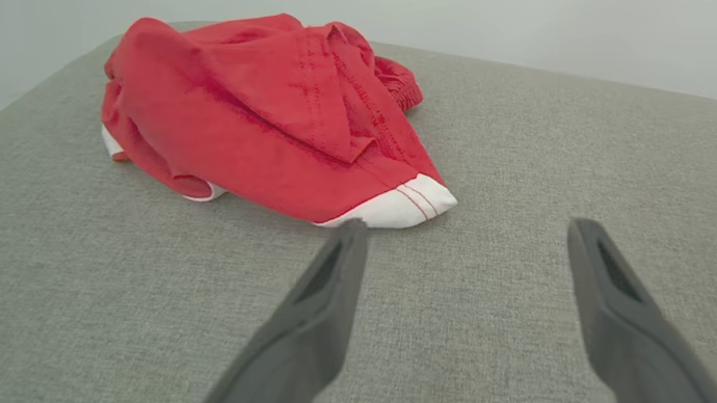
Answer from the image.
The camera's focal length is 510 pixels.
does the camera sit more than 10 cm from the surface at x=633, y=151 yep
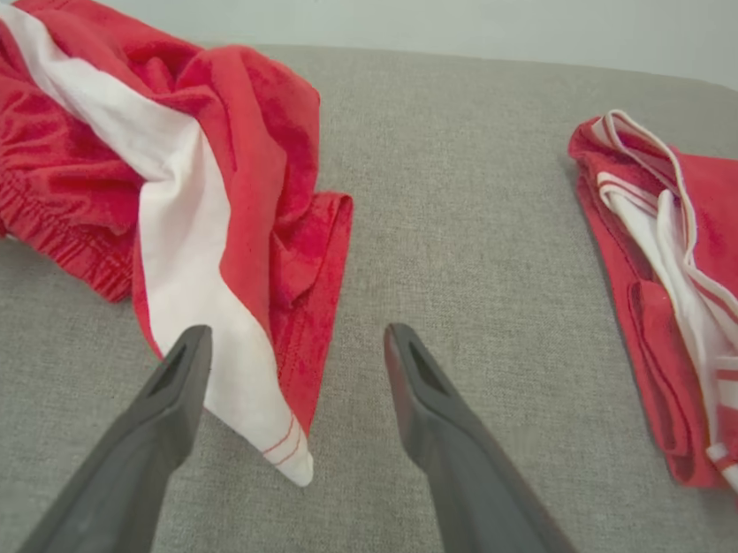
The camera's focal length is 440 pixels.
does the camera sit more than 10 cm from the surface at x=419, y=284 yep
